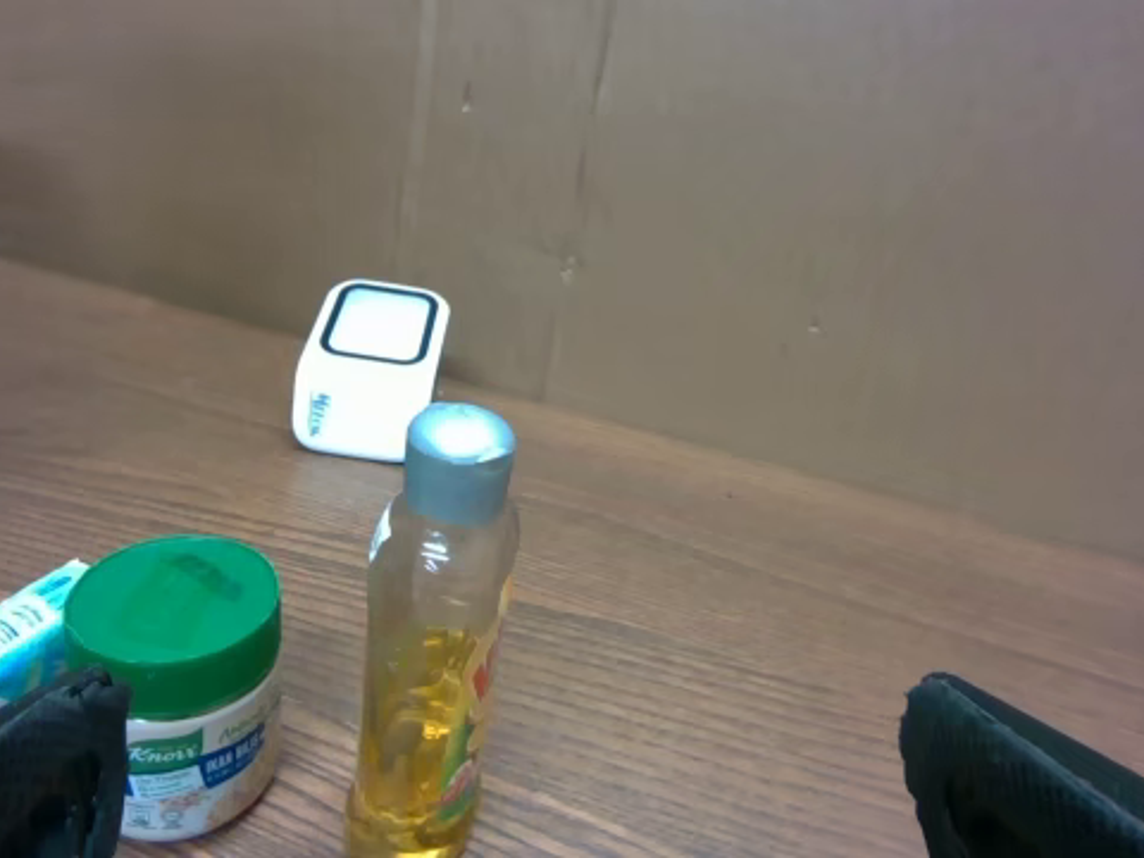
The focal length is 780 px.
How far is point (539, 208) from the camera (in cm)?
60.5
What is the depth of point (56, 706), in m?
0.081
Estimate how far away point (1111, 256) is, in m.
0.505
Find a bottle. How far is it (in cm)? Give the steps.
Location: (449, 527)
Endpoints: (370, 624), (493, 643)
Span in pixels = sqrt((493 - 370)^2 + (643 - 624)^2) = 124 px
Real span: about 3.7 cm
Depth = focal length * real span / span in pixels = 780 * 3.7 / 124 = 23.3 cm
